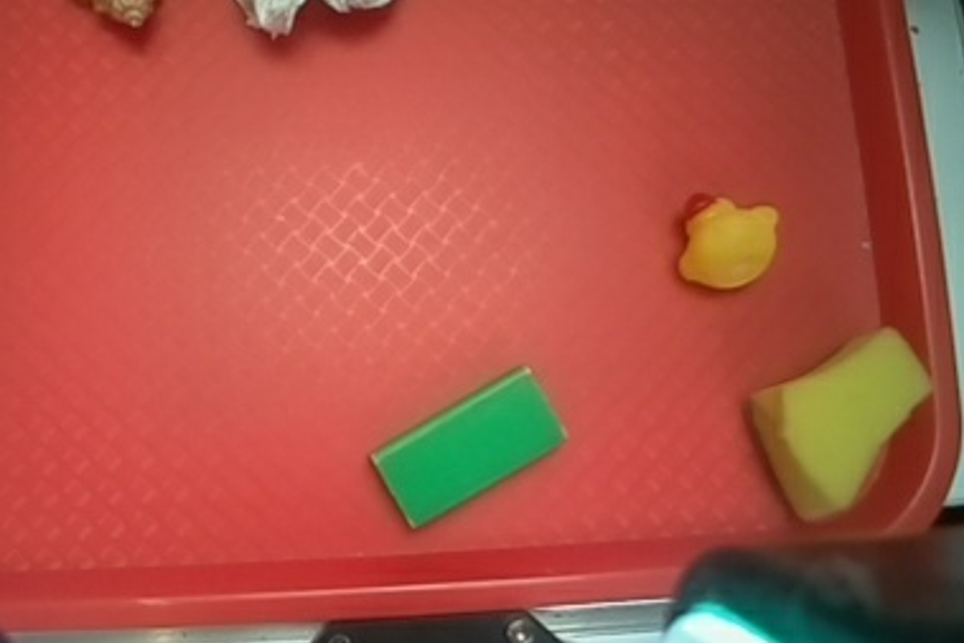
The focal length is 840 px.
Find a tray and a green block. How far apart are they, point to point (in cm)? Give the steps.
Tray: pixel (230, 263), depth ≈ 29.6 cm
Green block: pixel (466, 448), depth ≈ 28.3 cm
Difference in the image plane ≈ 10.4 cm
Depth difference = 29.6 - 28.3 = 1.3 cm
Total distance = √(difference in the image plane² + depth difference²) = √(10.4² + 1.3²) = 10.5 cm
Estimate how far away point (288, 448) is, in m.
0.291
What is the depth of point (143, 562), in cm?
28.7
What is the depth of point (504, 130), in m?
0.302
